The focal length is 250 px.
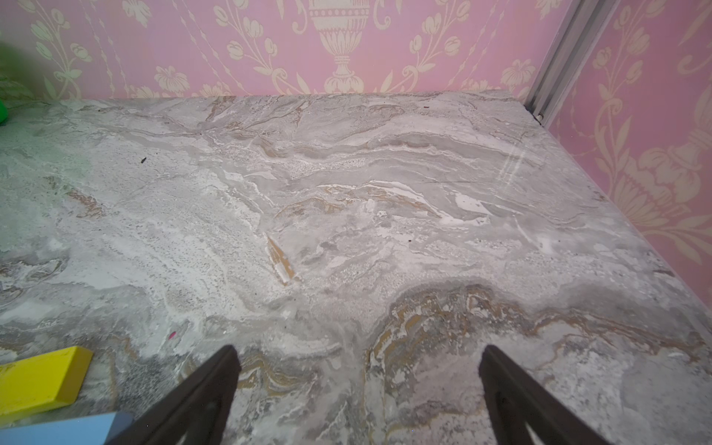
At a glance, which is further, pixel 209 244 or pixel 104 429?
pixel 209 244

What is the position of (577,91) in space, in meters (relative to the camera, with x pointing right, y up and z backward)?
(0.316, 0.169, -0.355)

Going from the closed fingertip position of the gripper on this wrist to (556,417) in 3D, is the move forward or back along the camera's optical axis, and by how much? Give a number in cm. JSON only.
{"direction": "back", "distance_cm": 3.2}

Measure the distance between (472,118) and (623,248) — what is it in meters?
0.222

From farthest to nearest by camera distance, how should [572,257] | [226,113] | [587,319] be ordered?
1. [226,113]
2. [572,257]
3. [587,319]

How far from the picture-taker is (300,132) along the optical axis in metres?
0.342

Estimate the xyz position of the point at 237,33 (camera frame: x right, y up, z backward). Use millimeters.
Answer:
(-170, 246, -357)

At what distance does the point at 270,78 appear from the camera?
400mm

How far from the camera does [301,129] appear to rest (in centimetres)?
34.6

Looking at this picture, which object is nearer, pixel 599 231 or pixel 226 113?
pixel 599 231

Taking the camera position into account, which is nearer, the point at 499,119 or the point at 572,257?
the point at 572,257

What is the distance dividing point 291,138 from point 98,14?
0.314 meters

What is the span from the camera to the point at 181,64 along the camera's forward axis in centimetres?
38.5

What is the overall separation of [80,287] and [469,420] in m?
0.297

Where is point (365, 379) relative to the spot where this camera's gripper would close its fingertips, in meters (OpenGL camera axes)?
(0.005, -0.043, -0.061)

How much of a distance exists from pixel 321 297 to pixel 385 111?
11.18 inches

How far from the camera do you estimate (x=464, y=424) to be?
14.2 cm

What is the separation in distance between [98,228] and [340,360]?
260 millimetres

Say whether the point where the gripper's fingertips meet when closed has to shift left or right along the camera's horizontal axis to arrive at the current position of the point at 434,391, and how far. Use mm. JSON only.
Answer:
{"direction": "right", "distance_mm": 47}

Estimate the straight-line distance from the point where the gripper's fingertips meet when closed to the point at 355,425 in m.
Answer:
0.076

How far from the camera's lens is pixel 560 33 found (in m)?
0.354

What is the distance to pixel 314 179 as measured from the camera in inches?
11.02

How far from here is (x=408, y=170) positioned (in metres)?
0.286

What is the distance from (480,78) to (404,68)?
4.93 inches

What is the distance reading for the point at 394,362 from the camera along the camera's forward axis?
16.2 cm

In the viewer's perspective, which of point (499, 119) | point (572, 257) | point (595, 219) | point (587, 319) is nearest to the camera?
point (587, 319)

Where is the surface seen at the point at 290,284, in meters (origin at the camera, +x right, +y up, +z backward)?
(-0.052, -0.049, -0.198)
